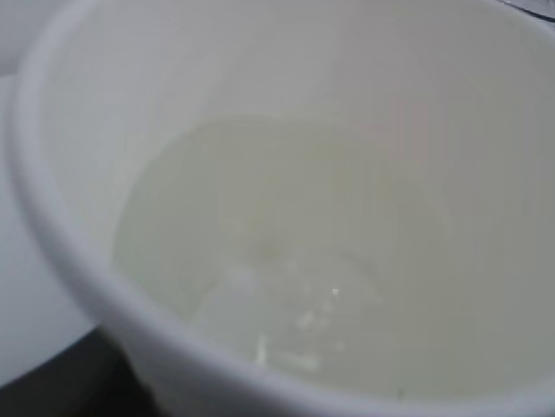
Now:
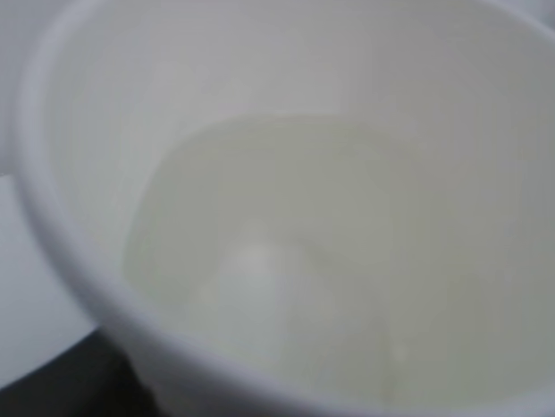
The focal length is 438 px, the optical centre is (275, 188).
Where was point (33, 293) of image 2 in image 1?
out of view
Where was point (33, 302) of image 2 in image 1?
out of view
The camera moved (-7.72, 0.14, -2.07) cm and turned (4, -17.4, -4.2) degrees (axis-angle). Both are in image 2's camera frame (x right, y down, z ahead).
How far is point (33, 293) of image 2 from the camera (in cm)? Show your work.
In image 1: out of view, so can't triangulate
Estimated depth ≈ 20.7 cm
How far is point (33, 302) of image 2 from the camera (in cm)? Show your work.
In image 1: out of view, so can't triangulate
Estimated depth ≈ 20.3 cm
